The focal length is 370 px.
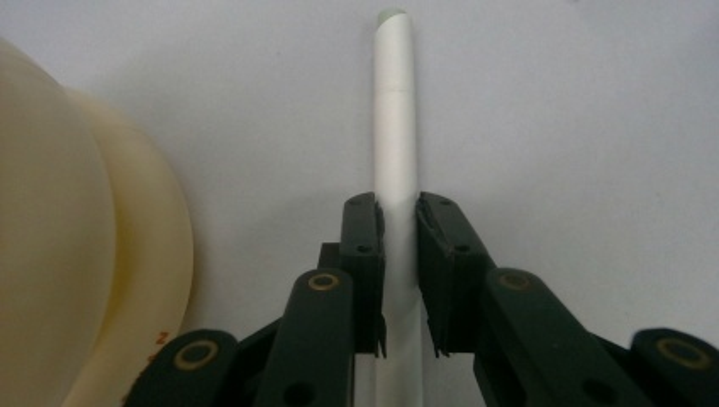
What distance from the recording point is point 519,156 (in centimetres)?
11.7

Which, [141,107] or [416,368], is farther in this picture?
[141,107]

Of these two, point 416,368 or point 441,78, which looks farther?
point 441,78

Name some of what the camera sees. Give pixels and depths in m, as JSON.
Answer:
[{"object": "cream cup", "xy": [77, 236], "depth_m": 0.060}, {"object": "white pen", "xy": [394, 136], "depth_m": 0.096}]

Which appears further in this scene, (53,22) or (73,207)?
(53,22)

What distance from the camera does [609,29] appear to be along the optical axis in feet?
0.411

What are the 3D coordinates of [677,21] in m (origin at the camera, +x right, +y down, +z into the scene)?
(0.109, -0.063, 0.125)

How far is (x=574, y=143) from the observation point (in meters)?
0.118

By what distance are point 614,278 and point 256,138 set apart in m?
0.119

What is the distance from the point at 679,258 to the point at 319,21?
13.7 cm

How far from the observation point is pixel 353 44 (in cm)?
12.6

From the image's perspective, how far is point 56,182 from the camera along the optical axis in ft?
0.191

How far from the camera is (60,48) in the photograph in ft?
0.418

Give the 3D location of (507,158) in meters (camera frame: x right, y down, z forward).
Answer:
(0.047, -0.014, 0.117)

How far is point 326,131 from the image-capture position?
120 mm

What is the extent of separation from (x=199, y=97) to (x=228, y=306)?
2.72 inches

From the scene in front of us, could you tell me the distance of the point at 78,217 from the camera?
0.200ft

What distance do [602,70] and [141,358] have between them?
0.159 m
